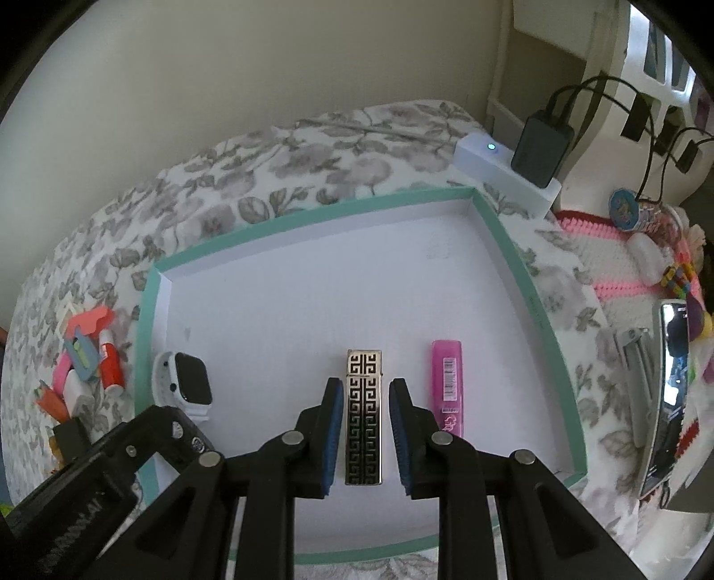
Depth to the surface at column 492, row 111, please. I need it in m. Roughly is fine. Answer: 0.35 m
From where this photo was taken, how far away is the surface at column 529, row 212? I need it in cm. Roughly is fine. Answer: 22 cm
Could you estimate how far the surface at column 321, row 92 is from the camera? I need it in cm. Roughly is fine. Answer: 32 cm
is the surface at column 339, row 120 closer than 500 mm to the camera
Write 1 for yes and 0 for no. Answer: 1
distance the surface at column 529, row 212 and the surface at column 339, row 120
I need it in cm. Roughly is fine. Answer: 27 cm
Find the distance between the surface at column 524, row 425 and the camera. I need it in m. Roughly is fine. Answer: 0.15 m
